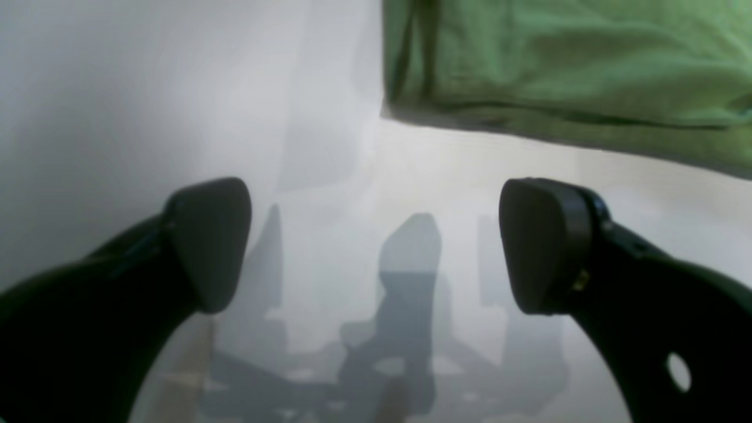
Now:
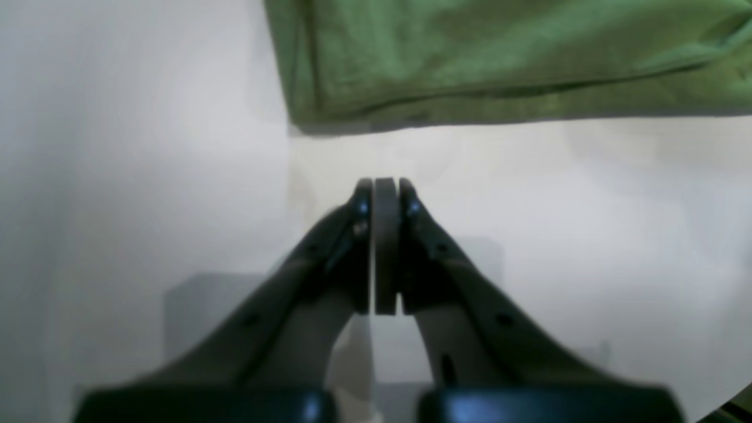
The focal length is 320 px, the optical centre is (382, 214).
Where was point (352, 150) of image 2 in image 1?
[434, 140]
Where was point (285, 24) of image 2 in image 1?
[399, 18]
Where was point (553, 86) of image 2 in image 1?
[610, 120]
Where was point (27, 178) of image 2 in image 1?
[127, 104]
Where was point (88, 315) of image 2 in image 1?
hidden
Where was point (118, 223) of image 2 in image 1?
[208, 165]
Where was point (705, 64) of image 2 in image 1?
[727, 128]
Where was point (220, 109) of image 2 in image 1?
[326, 79]
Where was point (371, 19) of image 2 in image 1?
[484, 29]
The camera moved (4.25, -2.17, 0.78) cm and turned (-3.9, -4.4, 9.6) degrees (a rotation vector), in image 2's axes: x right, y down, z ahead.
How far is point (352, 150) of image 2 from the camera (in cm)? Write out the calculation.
In image 1: (434, 140)
Lens distortion: small
With the camera's turn undone = (434, 140) rotated by (3.9, 4.4, -9.6) degrees = (445, 105)
Parallax in x = 445 - 352 = 93 px
Pixels from centre = 445 - 382 = 63 px
Depth = (focal length · move right - pixels from centre · move ahead) / parallax = (320 · 4.25 - 63 · 0.78) / 93 = (1360 - 49.14) / 93 = 1310.86 / 93 = 14.1 cm
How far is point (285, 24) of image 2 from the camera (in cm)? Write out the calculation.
In image 1: (399, 18)
Lens distortion: small
With the camera's turn undone = (399, 18) rotated by (3.9, 4.4, -9.6) degrees = (388, -16)
Parallax in x = 388 - 285 = 103 px
Pixels from centre = 388 - 382 = 6 px
Depth = (focal length · move right - pixels from centre · move ahead) / parallax = (320 · 4.25 - 6 · 0.78) / 103 = (1360 - 4.68) / 103 = 1355.32 / 103 = 13.2 cm
